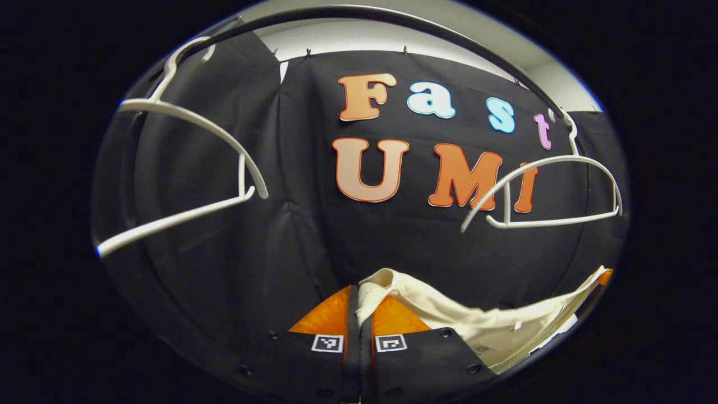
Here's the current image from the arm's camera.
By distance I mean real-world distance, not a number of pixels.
how far away is pixel (324, 271) from pixel (389, 169)
Write numbers in words.
=> Seventy centimetres.
Does pixel (466, 189) or pixel (236, 102) sit farther from the camera?
=> Pixel (466, 189).
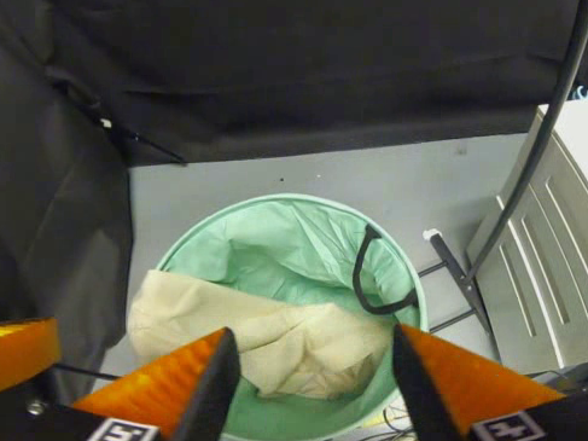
how far away is pixel (179, 435) from pixel (71, 52)
Write numbers in words.
=> One hundred centimetres.
Does pixel (124, 16) or pixel (434, 140) sit farther from the camera?
=> Pixel (434, 140).
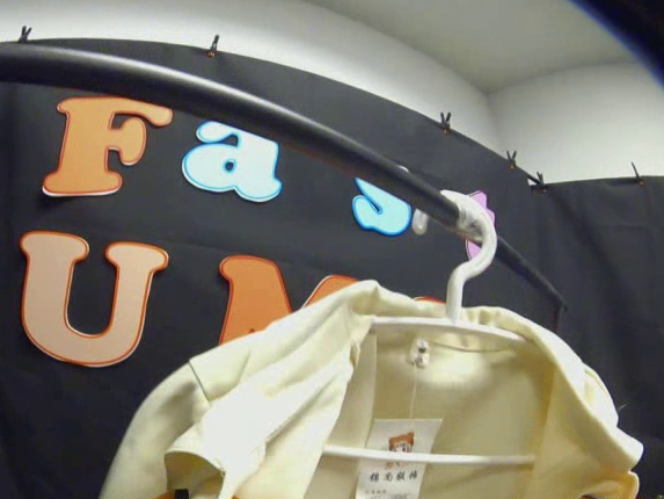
how far away is pixel (145, 48) from pixel (37, 122)
Write numbers in words.
=> Forty centimetres.
Does pixel (296, 494) or pixel (145, 48) sit farther from the camera?
=> Pixel (145, 48).
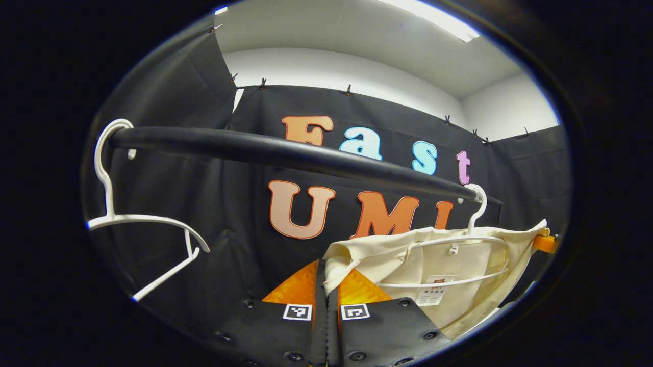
how far away is pixel (342, 303) from pixel (376, 264)
Write numbers in words.
=> Nine centimetres.
Does pixel (372, 197) or pixel (273, 159) sit farther from the camera?
=> Pixel (372, 197).
